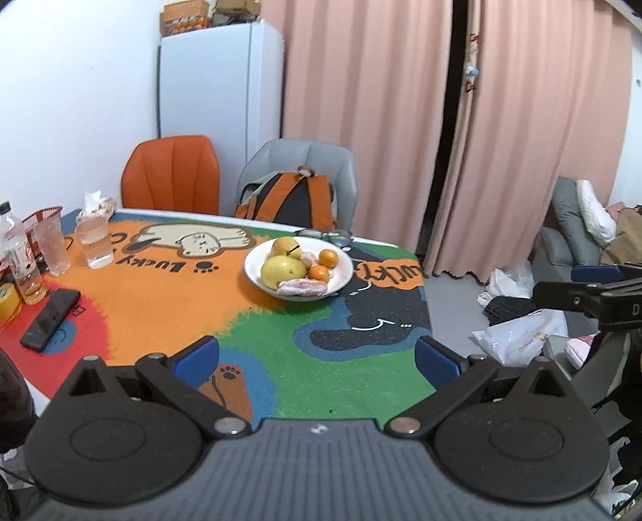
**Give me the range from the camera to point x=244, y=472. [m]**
0.04m

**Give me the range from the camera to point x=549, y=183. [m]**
1.50m

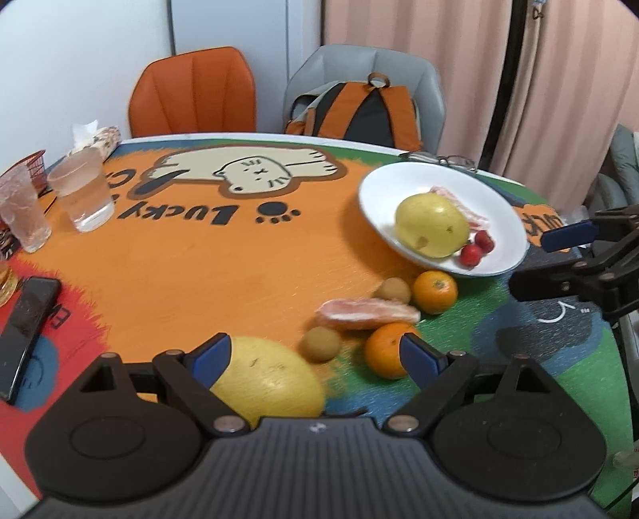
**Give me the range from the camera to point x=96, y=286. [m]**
0.26m

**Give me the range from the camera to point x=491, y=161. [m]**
1.45m

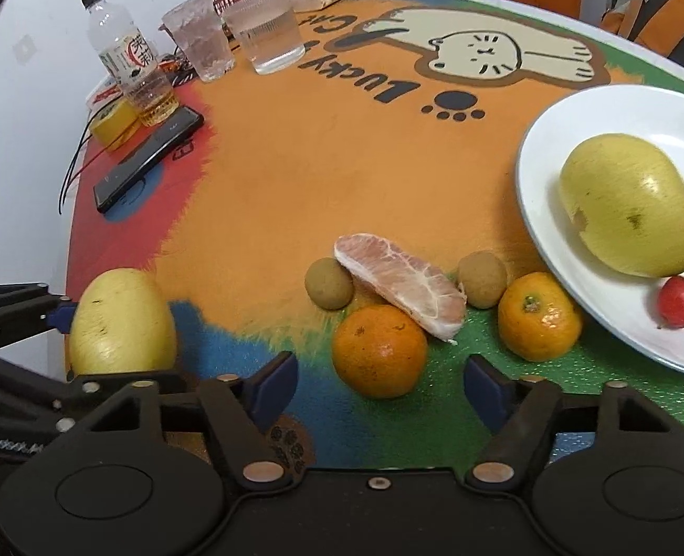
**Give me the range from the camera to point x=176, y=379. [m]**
0.16m

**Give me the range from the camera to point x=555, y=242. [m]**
0.16m

